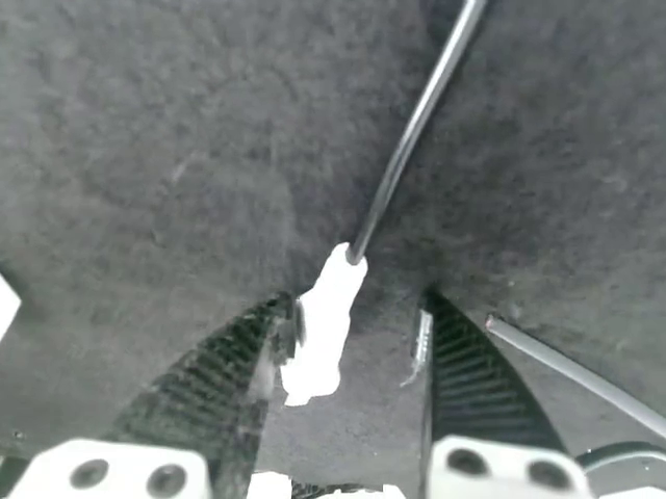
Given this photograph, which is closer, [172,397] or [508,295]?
[172,397]

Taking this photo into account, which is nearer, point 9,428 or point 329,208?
point 329,208

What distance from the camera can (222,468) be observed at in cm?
7.8

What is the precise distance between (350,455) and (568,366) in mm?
122

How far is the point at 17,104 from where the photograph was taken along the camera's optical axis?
8.4cm

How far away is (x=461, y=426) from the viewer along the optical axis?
3.38 inches

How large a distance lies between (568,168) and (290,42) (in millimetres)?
54

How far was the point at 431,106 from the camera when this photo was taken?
79 mm

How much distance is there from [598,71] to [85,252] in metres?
0.114

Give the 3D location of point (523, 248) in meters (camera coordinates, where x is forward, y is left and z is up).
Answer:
(0.103, -0.039, 0.000)

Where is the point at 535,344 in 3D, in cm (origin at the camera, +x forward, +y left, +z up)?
(12.4, -5.1, -2.5)

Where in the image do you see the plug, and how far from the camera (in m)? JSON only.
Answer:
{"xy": [324, 332], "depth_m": 0.122}

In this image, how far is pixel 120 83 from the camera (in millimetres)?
80

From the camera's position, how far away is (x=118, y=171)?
0.309ft

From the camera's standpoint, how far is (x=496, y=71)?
74 mm

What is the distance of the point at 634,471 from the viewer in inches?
7.96

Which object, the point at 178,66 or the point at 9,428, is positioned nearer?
the point at 178,66
